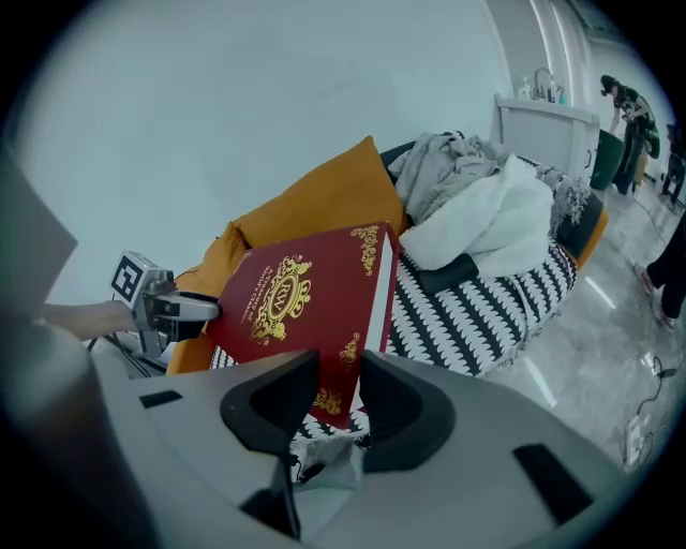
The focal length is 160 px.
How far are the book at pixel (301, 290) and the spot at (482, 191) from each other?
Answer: About 0.467m
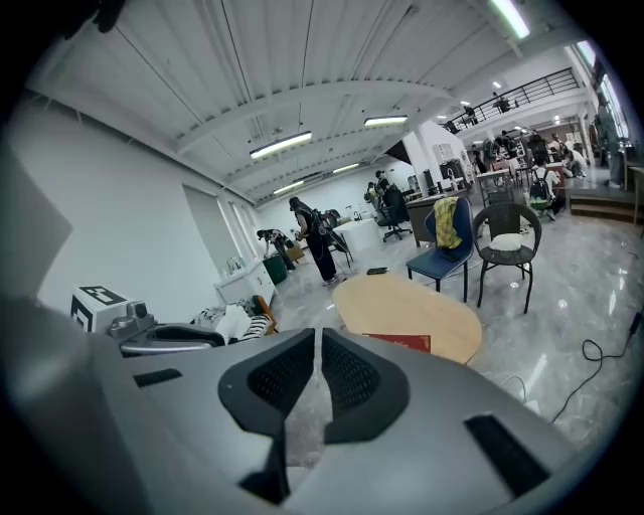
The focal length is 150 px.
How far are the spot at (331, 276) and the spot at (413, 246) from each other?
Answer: About 1.498m
